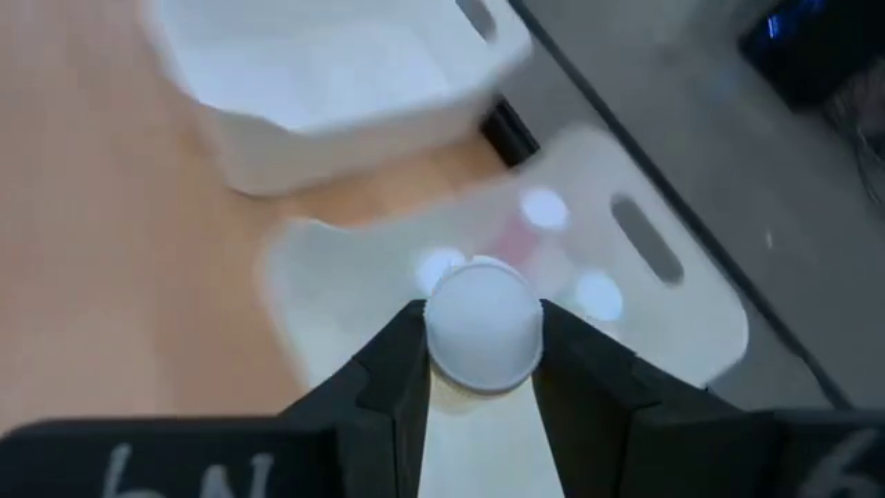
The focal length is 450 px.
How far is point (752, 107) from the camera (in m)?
1.95
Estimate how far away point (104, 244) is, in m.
0.23
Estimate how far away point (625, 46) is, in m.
1.93
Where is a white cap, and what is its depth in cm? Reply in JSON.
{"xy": [484, 313], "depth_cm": 9.4}
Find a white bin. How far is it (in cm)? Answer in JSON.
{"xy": [339, 83], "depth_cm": 31.7}
